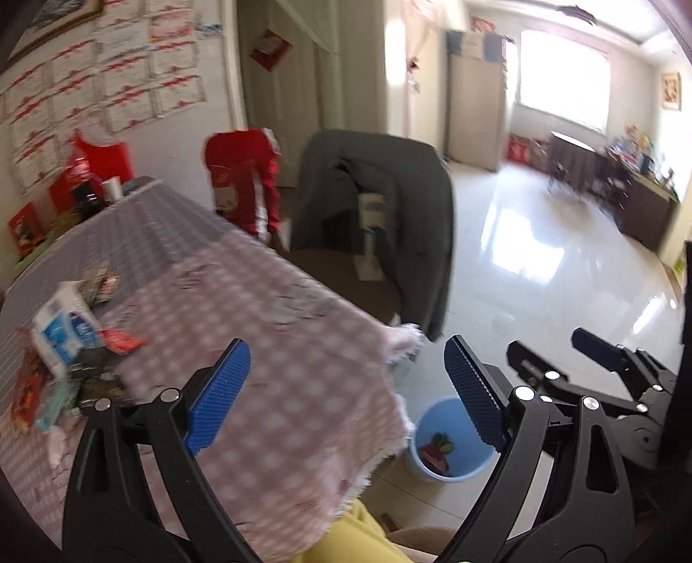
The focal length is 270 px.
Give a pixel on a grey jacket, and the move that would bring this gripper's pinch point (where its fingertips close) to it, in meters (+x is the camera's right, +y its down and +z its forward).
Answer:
(419, 209), offset (0.167, -0.167, 0.461)

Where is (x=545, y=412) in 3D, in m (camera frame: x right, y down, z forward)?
(0.059, 0.043, 0.054)

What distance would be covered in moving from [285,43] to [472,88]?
2.148m

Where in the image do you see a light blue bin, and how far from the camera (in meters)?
(432, 418), 0.653 meters

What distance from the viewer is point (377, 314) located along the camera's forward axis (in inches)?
26.46

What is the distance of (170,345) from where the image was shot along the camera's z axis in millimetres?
241

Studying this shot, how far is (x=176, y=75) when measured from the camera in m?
0.864

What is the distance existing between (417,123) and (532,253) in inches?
64.75

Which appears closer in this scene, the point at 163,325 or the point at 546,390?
the point at 546,390

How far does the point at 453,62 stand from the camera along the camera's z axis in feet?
7.469

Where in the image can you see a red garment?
(242, 182)

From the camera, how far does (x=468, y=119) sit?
8.622 ft

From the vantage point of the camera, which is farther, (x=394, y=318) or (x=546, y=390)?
(x=394, y=318)

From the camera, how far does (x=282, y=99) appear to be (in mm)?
1918

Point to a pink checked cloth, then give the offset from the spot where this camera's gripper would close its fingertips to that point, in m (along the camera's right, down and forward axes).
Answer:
(281, 346), offset (-0.063, 0.042, 0.115)

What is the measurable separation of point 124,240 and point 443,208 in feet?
2.361

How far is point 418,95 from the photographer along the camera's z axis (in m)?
2.123

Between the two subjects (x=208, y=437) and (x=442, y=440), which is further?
(x=442, y=440)

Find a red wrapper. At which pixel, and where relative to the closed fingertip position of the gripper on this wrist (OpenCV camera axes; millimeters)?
(434, 454), offset (283, 571, 544)

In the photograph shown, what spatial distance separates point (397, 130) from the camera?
192.6 centimetres

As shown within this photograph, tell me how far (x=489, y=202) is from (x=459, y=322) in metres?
1.518

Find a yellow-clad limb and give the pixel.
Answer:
(363, 532)

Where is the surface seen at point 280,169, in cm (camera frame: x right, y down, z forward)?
(-64.5, -93.0, 238.2)
